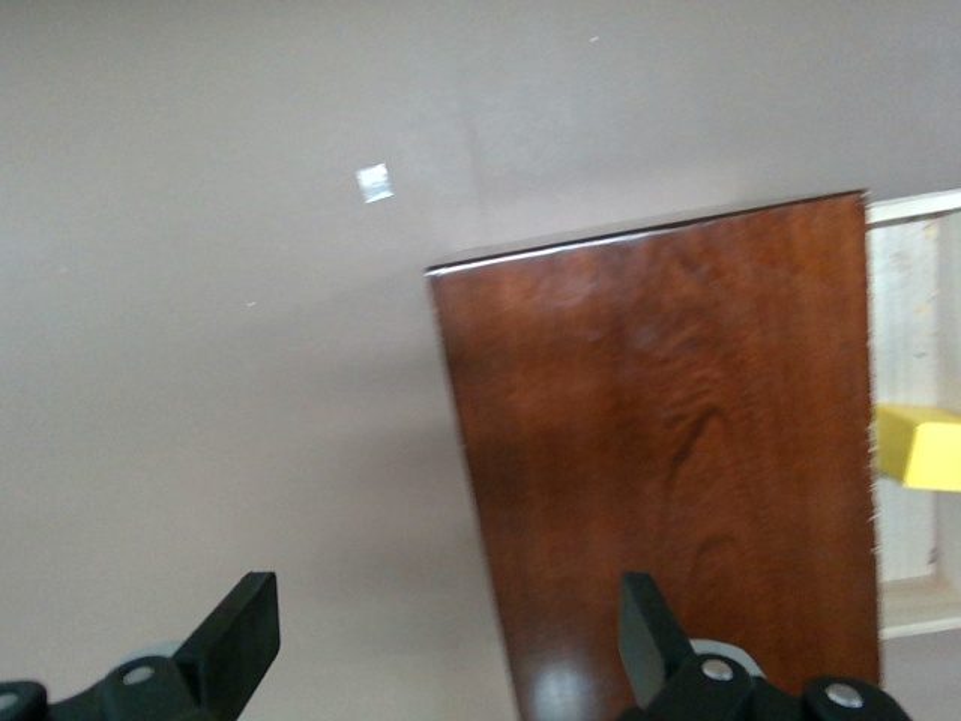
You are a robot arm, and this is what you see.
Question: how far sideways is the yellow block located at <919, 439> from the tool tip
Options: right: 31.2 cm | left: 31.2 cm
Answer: right: 31.2 cm

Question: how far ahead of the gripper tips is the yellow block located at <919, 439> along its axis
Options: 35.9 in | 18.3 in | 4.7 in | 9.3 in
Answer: 9.3 in

